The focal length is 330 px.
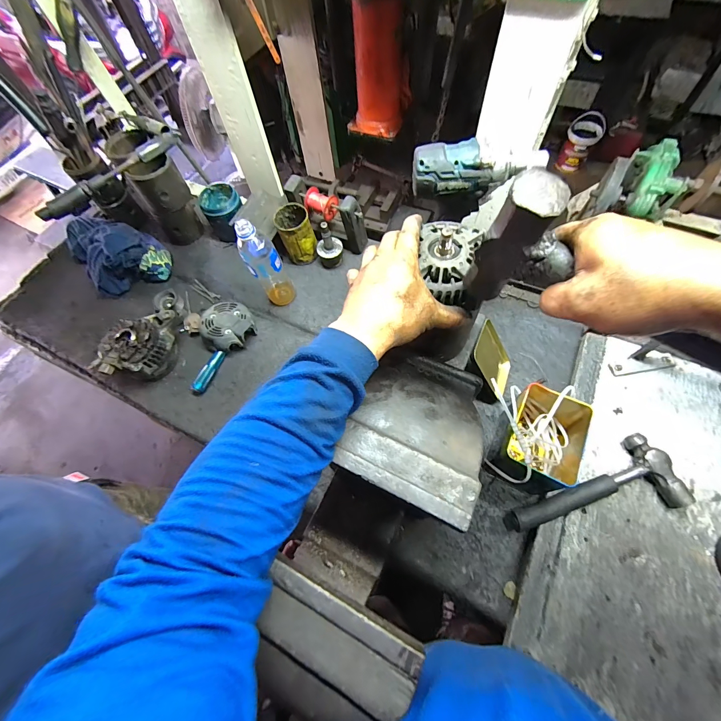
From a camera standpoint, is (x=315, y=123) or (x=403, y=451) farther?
(x=315, y=123)

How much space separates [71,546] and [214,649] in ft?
1.24

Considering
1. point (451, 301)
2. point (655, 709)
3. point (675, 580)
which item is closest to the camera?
point (451, 301)

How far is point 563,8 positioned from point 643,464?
0.64 metres

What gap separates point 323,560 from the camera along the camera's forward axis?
38.5 centimetres

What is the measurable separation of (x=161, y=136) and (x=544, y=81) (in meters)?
0.66

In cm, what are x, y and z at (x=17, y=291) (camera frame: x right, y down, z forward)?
(-86.8, -17.4, 83.2)

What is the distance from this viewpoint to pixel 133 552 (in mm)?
207

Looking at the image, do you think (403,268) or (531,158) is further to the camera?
(531,158)

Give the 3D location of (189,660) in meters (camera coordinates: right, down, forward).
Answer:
(-0.087, 0.152, 0.167)

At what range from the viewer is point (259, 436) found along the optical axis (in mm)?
254

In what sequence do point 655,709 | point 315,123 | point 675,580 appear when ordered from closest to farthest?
point 655,709 < point 675,580 < point 315,123

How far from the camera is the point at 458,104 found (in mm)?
905

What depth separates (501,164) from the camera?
0.42 metres

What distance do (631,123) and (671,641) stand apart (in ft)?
8.24

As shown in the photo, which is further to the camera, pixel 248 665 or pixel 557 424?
pixel 557 424

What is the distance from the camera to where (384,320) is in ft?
1.03

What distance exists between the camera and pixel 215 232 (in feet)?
2.74

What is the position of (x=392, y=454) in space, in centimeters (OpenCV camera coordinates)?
(3.1, 9.1, 31.7)

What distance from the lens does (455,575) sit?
0.49 meters

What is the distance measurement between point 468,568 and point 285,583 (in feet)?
1.12

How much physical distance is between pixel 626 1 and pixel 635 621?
2.42m

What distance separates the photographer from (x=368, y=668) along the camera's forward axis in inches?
9.69
